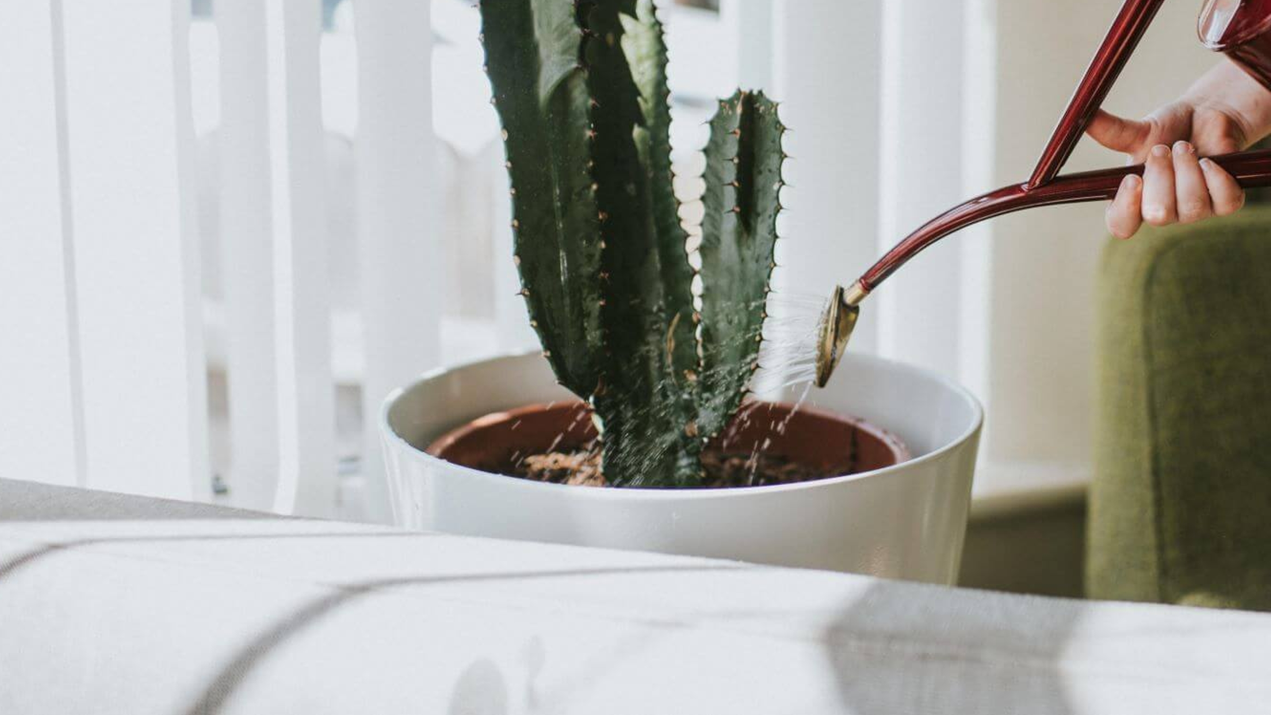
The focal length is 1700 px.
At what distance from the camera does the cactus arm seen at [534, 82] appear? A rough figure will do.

about 0.82 meters

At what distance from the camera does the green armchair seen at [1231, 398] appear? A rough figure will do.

about 1.39 meters

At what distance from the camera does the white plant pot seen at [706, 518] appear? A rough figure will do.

about 0.75 meters

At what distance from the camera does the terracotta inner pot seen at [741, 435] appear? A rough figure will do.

about 0.94 meters

